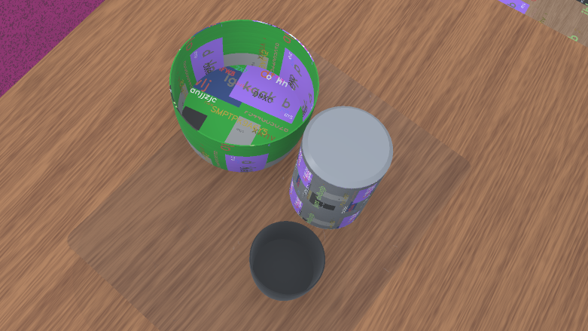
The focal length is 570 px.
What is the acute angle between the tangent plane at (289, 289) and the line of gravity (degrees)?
90 degrees
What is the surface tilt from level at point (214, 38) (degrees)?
87 degrees
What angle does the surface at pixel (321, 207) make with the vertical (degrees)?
0 degrees
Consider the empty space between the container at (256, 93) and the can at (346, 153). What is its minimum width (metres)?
0.012 meters
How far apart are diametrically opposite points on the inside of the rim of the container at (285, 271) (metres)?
0.062 meters
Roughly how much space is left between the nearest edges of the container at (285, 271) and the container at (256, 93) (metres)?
0.063 meters
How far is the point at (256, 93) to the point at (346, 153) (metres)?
0.173 meters
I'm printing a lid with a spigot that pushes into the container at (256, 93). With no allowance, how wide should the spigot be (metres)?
0.135 meters
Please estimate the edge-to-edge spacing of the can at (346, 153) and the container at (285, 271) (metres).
0.018 meters
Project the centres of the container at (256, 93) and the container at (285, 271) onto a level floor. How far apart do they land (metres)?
0.163 meters
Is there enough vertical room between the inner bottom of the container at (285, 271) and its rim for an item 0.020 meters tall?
yep
